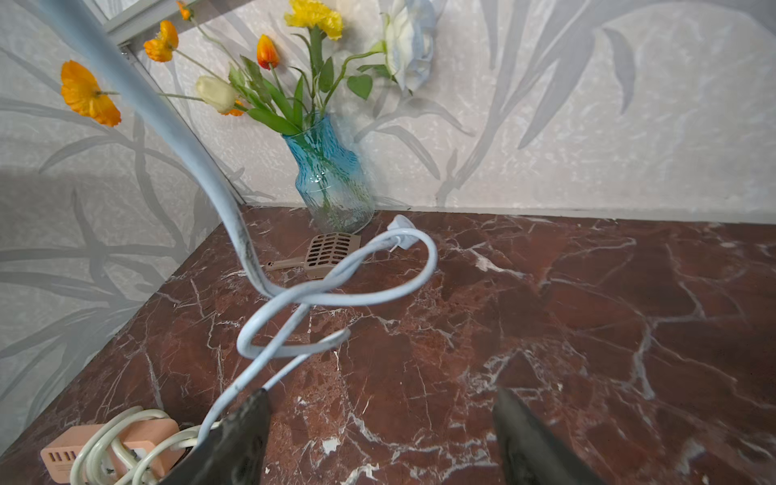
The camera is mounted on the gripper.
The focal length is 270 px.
Would moving the gripper right in the camera's view bring it closer to the vase?
No
If I slice the image with a vertical cut through the gripper, which piece, left or right, would not contain the vase?
Right
